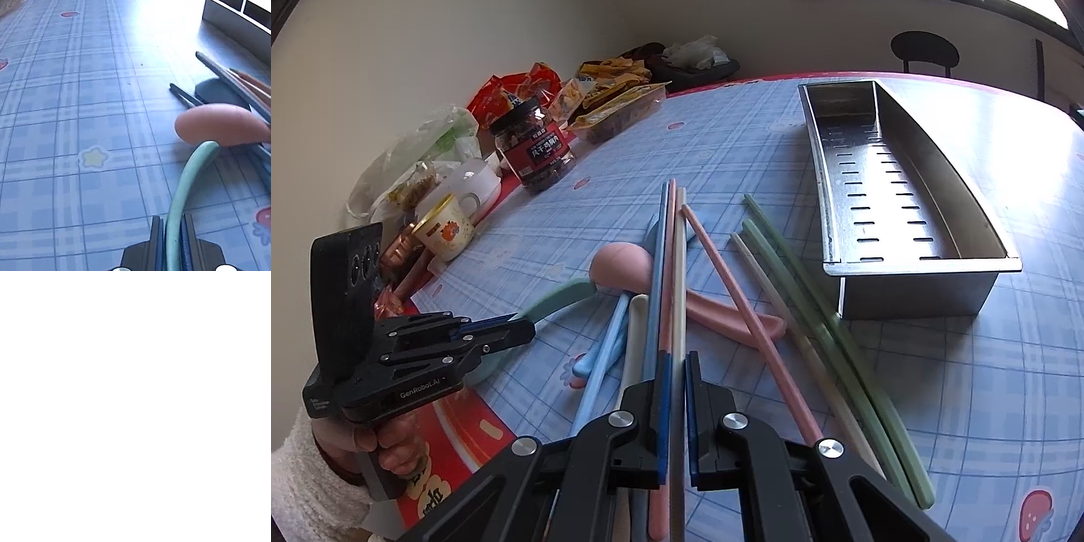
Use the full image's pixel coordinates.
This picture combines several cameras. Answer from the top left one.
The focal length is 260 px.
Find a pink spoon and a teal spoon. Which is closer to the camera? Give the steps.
Pink spoon: pixel (224, 130), depth ≈ 16.4 cm
Teal spoon: pixel (190, 181), depth ≈ 13.4 cm
Comparison: 13.4 < 16.4
Closer: teal spoon
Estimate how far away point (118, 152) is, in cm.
16.6
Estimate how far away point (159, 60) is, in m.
0.250
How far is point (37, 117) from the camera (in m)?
0.177
